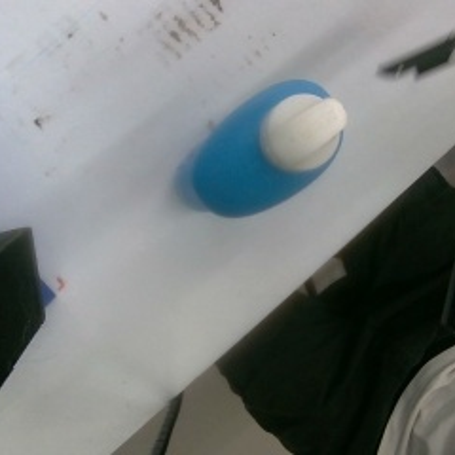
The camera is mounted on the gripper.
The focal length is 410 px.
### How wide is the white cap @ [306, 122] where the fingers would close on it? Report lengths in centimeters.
Roughly 3.3 centimeters.

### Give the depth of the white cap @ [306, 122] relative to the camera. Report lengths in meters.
Its depth is about 0.170 meters.

